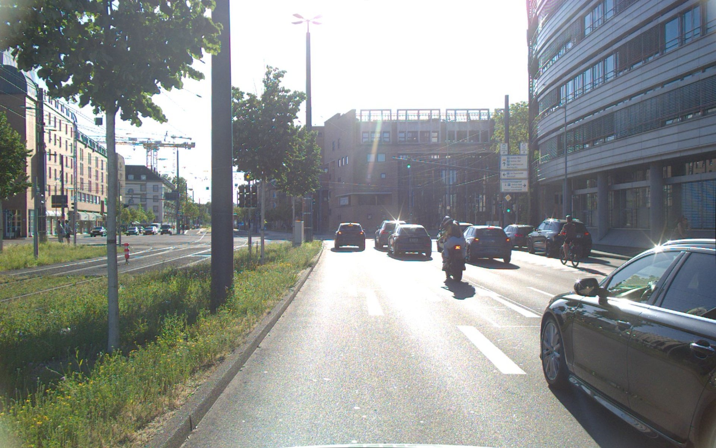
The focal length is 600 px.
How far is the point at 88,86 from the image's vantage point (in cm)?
655

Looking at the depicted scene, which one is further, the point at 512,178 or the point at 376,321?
the point at 512,178

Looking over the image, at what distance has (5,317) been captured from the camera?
1020 cm

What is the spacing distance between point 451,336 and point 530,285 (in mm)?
7602

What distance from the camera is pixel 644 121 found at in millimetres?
30447

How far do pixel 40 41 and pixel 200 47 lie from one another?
159 cm

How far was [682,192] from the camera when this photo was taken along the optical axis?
95.5ft

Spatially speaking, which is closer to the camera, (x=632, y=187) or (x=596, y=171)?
(x=632, y=187)

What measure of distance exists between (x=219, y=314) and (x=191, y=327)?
1.00 metres

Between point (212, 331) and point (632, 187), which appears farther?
point (632, 187)

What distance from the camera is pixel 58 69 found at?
6240mm

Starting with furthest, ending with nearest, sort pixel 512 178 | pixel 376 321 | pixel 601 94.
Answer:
pixel 512 178 > pixel 601 94 > pixel 376 321

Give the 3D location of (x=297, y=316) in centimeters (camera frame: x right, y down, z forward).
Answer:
(-108, 149, 980)

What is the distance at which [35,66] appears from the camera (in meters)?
5.77

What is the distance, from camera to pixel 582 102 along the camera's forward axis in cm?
3791

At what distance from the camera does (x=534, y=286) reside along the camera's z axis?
49.3 feet

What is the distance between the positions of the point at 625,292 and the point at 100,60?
5137mm

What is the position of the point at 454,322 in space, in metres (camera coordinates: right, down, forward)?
(1.41, 1.52, 9.40)

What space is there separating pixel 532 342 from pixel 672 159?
25.6 meters

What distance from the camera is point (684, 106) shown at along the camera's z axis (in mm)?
27258

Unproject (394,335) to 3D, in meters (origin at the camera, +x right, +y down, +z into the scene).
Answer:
(0.43, 1.51, 8.30)

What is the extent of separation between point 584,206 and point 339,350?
38561 millimetres

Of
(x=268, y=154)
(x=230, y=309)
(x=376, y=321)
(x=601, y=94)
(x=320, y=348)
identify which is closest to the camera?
(x=320, y=348)
